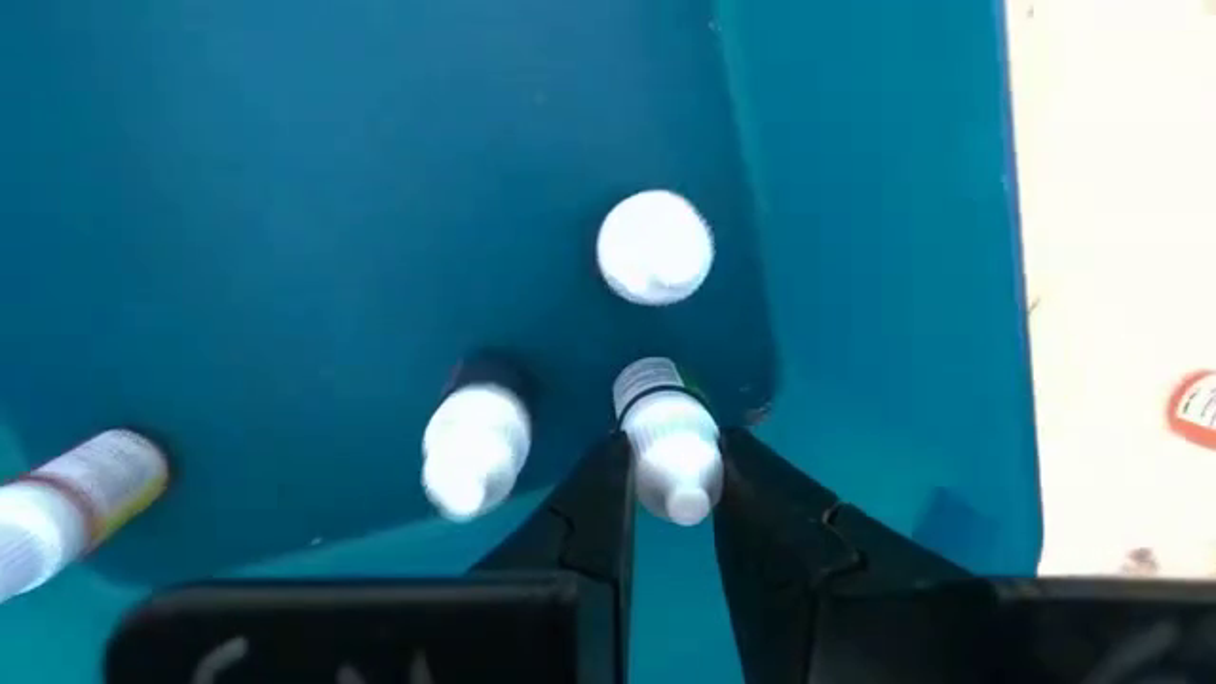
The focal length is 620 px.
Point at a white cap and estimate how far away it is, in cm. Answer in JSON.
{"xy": [44, 523], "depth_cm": 10.5}
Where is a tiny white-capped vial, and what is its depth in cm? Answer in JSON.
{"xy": [479, 428], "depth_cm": 11.2}
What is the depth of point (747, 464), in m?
0.09
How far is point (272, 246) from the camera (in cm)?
12.5
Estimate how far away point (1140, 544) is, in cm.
16.3
